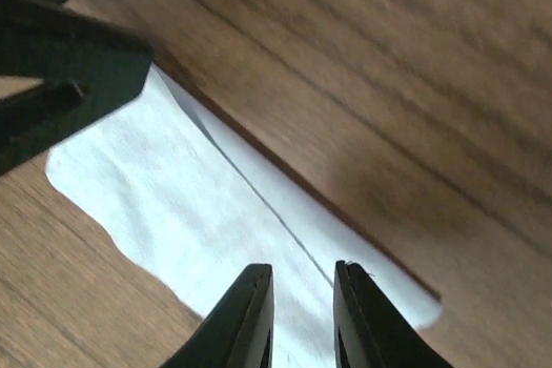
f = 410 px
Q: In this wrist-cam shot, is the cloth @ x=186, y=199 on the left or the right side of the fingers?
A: It's left for the cloth @ x=186, y=199.
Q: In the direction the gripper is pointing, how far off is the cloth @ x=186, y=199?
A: Approx. 0.044m.
